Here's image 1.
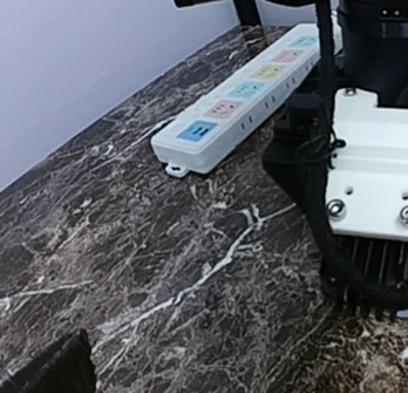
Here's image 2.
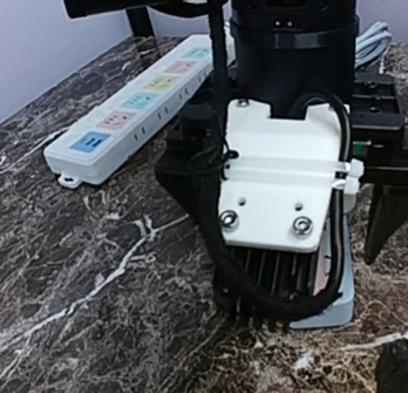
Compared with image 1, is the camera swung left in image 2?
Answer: No
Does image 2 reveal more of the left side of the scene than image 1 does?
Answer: No
